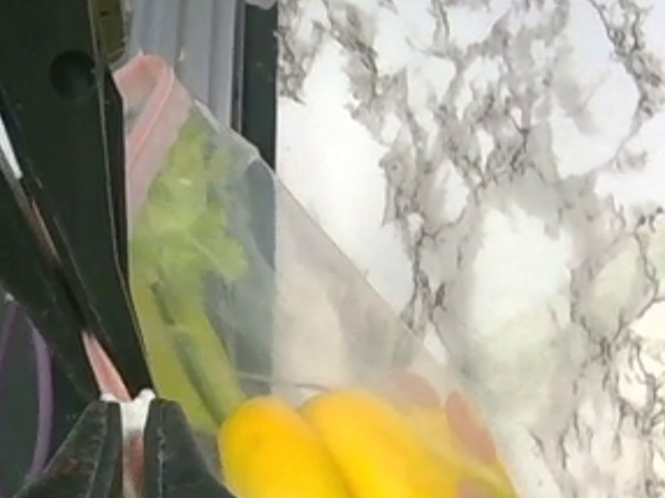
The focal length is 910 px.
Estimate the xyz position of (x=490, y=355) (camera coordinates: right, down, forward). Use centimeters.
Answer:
(8.3, 5.8, 51.0)

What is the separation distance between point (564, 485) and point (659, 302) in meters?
0.108

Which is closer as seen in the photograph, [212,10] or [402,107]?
[402,107]

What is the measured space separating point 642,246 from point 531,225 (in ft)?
0.193

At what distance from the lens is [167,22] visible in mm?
721

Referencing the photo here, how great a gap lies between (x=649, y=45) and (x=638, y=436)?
0.240m

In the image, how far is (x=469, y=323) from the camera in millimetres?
522

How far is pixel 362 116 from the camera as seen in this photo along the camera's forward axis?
2.020 feet

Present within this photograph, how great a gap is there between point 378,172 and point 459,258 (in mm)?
83

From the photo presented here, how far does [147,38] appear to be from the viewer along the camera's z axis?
72.1cm

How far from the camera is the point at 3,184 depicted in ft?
0.513

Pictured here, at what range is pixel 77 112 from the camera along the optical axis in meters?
0.154

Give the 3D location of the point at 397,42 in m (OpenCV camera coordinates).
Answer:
(0.041, -0.139, 0.638)

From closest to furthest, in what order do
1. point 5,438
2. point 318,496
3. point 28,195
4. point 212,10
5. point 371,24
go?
point 28,195 < point 318,496 < point 5,438 < point 371,24 < point 212,10

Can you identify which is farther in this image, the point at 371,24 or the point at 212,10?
the point at 212,10

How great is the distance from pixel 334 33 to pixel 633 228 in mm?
253

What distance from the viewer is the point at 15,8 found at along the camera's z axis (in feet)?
0.448

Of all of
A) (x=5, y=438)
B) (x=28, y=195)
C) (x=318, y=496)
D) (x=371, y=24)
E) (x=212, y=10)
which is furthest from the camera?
(x=212, y=10)

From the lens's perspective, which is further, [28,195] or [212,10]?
[212,10]

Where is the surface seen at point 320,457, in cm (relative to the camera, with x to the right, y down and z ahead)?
(-0.4, 6.6, 28.9)

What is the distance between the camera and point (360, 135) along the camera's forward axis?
60.9 cm

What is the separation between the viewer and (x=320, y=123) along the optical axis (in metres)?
0.624
